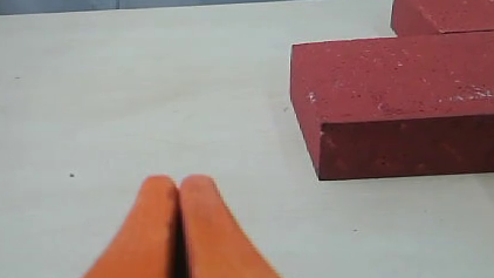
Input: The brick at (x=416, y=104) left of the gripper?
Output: No.
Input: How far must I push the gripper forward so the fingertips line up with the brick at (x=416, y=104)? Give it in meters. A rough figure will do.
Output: About 0.26 meters.
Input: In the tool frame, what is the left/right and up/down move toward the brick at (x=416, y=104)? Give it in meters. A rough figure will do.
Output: Right by 0.16 meters, then down by 0.09 meters.
